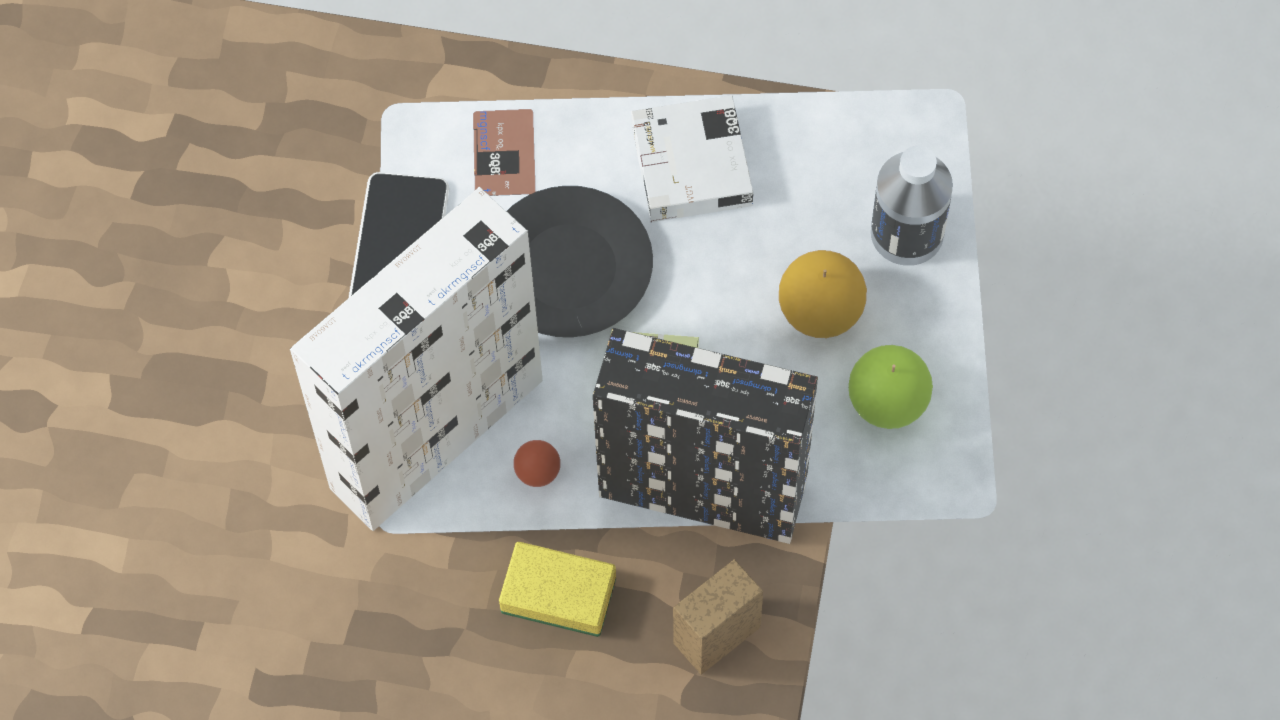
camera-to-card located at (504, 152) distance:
2.63 meters
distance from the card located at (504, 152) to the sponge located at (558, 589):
0.43 meters
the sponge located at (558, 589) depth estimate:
2.43 meters
